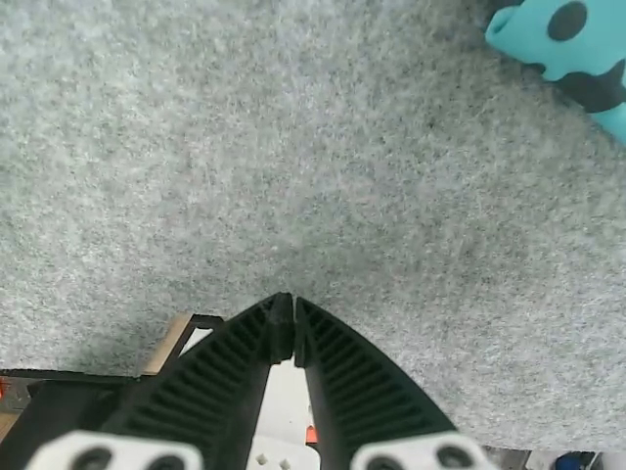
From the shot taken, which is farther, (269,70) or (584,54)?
(269,70)

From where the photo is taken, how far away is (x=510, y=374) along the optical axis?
239mm

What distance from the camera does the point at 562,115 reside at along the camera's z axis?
0.544ft

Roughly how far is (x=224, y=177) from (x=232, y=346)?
0.318ft

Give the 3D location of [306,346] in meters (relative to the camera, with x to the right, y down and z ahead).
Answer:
(-0.001, 0.029, 0.115)

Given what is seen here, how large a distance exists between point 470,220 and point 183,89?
13.0 centimetres

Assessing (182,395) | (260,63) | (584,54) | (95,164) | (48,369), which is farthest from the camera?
(48,369)

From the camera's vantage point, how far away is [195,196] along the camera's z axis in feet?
0.641

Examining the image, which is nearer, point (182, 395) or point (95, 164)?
point (182, 395)

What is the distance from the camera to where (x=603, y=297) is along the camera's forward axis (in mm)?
209

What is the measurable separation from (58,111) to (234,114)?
7.2cm

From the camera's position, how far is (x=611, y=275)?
20.2 cm

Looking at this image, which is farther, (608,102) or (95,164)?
(95,164)

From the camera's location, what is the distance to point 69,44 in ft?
0.541

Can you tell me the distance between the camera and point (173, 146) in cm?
18.4

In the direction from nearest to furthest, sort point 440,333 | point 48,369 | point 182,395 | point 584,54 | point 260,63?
1. point 182,395
2. point 584,54
3. point 260,63
4. point 440,333
5. point 48,369

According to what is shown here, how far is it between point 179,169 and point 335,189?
6.7cm

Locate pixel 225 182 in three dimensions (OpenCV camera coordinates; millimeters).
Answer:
(-36, -21, 191)

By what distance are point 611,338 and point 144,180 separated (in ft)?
0.777

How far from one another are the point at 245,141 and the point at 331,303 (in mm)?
90

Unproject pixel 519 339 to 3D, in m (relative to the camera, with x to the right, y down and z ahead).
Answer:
(0.106, 0.054, 0.225)

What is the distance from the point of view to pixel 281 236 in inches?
7.98

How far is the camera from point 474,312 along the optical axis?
0.219 m
